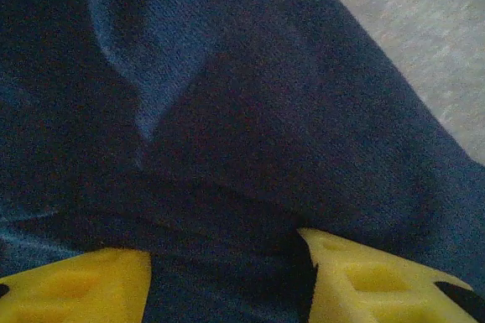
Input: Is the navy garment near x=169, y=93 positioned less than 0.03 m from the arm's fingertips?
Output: No.
